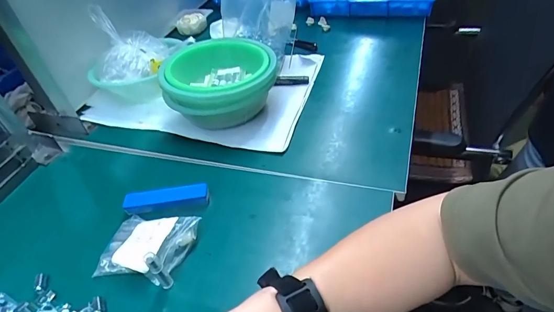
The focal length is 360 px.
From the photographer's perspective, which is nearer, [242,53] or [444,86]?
[242,53]

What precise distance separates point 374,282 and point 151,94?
49.5cm

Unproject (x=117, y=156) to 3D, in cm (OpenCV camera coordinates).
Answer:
(-25.8, 0.1, 57.4)

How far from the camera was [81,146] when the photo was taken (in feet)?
1.977

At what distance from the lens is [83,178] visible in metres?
0.560

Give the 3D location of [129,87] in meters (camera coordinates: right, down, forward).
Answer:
(-0.263, -0.122, 0.634)

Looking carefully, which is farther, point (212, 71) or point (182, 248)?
point (212, 71)

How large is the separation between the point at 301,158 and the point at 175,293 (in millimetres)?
241

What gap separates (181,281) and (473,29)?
961 millimetres

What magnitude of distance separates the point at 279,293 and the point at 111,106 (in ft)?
1.696

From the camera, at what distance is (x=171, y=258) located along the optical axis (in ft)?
1.356

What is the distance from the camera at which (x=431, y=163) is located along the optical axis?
854 millimetres

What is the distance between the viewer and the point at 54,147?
59.3cm

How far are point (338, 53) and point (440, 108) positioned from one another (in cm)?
53.9

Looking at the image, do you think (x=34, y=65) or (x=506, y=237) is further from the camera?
(x=34, y=65)

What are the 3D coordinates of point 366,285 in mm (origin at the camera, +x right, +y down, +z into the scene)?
(79, 114, 313)

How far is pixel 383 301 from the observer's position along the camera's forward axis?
12.52 inches

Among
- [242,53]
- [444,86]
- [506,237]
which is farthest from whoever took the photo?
[444,86]

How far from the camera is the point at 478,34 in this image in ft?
3.043

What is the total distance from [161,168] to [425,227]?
38.7 centimetres

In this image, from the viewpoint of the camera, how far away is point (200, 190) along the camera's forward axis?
0.470 metres

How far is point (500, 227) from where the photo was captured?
11.17 inches

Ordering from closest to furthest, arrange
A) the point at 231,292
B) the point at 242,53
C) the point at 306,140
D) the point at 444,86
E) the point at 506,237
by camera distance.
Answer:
the point at 506,237 → the point at 231,292 → the point at 306,140 → the point at 242,53 → the point at 444,86
